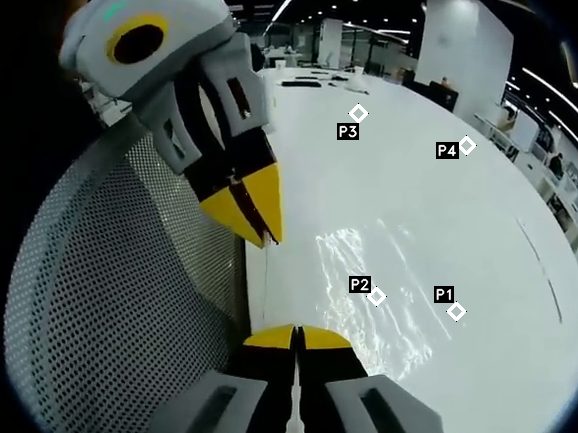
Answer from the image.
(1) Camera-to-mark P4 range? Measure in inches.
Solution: 20.0
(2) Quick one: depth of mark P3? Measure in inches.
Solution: 21.1
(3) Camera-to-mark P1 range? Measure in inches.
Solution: 6.2
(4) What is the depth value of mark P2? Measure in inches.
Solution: 7.1
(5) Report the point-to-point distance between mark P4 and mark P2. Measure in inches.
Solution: 28.2
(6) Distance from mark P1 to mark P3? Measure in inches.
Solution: 22.0
